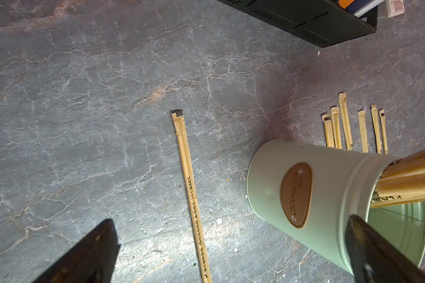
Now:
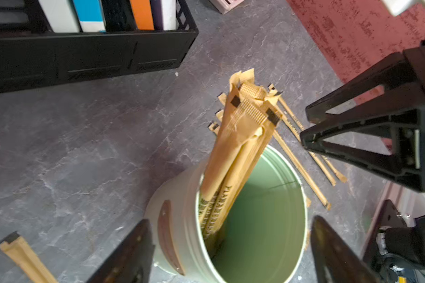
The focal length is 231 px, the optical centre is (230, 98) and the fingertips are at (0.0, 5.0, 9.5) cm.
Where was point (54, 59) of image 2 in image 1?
out of view
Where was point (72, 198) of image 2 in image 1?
[218, 109]
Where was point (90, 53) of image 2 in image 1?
[288, 2]
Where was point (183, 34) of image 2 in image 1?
[363, 27]
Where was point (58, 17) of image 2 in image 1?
out of view
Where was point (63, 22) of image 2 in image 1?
out of view
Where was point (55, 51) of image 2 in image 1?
out of view
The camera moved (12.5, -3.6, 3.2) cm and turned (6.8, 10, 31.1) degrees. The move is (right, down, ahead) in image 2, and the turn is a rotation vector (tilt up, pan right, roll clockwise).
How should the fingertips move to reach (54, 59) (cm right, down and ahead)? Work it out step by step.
Same point in image 1: out of view, so can't triangulate
Depth ≈ 24.4 cm
Right of the camera ≈ -18.7 cm
Down from the camera ≈ -3.8 cm
From the fingertips = (right, down, depth) − fingertips = (-18.7, -3.8, 24.4) − (0.0, 5.0, 9.5) = (-18.7, -8.8, 14.9) cm
Between the fingers? no
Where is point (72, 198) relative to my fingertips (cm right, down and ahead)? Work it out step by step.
Same point in image 1: (218, 109)
Lens distortion: small
Without the rotation = (218, 109) rotated by (-6.8, -10, -31.1) degrees = (194, 152)
Disparity in x = 194 − 72 = 122 px
Pixels from centre = 194 − 230 = -36 px
Depth = (focal length × move right − pixels from centre × move ahead) ÷ disparity = (231 × 12.5 − (-36) × 3.2) ÷ 122 = (2887.5 − (-115.2)) ÷ 122 = 3002.7 ÷ 122 = 24.6 cm
Right of the camera ≈ -17.0 cm
Down from the camera ≈ 10.1 cm
From the fingertips = (right, down, depth) − fingertips = (-17.0, 10.1, 24.6) − (0.0, 5.0, 9.5) = (-17.0, 5.1, 15.1) cm
Between the fingers? no
